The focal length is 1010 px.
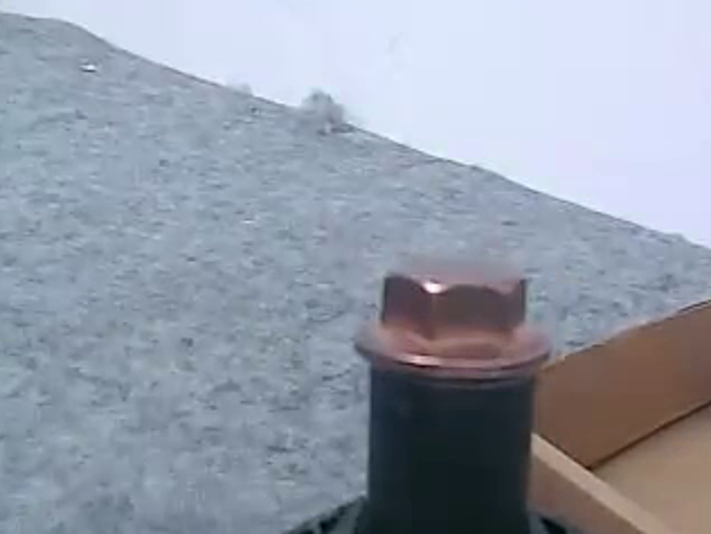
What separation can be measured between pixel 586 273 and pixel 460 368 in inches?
13.28

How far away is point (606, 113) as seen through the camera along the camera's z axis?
1.599ft

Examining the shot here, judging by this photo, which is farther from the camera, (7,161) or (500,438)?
(7,161)

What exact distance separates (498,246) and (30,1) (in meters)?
0.446

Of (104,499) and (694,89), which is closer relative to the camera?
(104,499)

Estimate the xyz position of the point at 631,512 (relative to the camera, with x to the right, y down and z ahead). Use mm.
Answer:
(54, 48, 193)

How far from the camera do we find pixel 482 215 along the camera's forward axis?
0.475m

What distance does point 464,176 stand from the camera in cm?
52.1

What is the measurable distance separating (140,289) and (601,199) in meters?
0.244

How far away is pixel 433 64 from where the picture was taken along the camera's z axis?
0.546m

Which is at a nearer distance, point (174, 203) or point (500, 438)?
point (500, 438)

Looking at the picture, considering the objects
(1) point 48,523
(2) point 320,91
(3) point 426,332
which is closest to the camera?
(3) point 426,332

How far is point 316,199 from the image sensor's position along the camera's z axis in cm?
46.7

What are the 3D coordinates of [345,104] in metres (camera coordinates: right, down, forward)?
(-0.005, -0.092, 0.593)

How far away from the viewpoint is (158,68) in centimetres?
63.3

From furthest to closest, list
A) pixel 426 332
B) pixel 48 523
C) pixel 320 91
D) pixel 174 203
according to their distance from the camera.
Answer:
1. pixel 320 91
2. pixel 174 203
3. pixel 48 523
4. pixel 426 332

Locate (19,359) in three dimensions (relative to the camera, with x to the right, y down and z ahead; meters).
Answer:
(-0.097, 0.027, 0.313)

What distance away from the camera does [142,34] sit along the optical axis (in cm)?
68.3

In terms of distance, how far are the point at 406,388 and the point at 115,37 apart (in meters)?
0.635

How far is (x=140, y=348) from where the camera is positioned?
32.7 centimetres

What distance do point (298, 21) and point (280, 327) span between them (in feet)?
0.958

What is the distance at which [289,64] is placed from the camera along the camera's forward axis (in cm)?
61.1

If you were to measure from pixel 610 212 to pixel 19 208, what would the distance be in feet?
0.882
